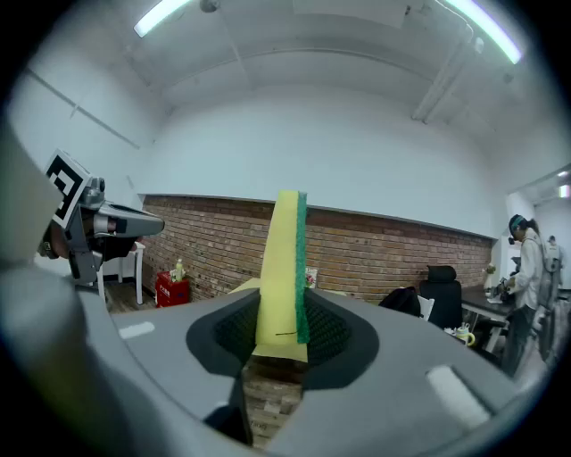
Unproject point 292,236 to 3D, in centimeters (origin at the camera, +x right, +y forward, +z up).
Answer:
(0.5, 12.3, -1.1)

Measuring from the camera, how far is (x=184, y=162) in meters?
1.297

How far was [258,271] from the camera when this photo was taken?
1.140 metres

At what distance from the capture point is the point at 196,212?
1328 millimetres

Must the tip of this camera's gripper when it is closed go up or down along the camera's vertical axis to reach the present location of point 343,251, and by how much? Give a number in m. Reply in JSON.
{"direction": "down", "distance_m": 0.178}

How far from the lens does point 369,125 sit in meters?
1.068

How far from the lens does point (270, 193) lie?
3.561ft

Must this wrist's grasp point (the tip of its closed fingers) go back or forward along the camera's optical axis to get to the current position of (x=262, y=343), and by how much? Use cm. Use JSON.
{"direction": "back", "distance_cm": 2.6}

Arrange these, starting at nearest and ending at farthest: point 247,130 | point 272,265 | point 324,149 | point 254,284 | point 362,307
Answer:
point 362,307 < point 272,265 < point 254,284 < point 324,149 < point 247,130

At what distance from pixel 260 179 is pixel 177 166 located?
1.168 meters

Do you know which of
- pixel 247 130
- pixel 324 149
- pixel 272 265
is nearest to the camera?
pixel 272 265

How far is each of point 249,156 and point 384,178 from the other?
4.040 ft

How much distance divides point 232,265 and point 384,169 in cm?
162.9

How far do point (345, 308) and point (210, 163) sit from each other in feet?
5.147

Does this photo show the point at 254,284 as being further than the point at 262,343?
Yes

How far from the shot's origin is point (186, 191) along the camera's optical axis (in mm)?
1223

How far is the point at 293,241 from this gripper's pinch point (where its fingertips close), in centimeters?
4.2

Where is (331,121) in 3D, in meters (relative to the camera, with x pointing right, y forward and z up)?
(0.450, 1.122, 1.017)

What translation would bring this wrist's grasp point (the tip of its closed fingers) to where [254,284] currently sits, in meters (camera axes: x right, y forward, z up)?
(-0.234, 0.862, -0.409)

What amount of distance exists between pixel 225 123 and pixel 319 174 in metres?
1.273

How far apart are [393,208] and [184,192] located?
2009mm

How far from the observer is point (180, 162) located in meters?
1.308

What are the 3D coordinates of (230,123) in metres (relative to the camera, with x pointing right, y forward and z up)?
(-0.636, 1.274, 1.148)

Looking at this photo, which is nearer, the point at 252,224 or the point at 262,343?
the point at 262,343

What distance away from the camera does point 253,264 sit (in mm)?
1156

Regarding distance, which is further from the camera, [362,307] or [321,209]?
[321,209]

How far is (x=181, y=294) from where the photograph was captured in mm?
1073
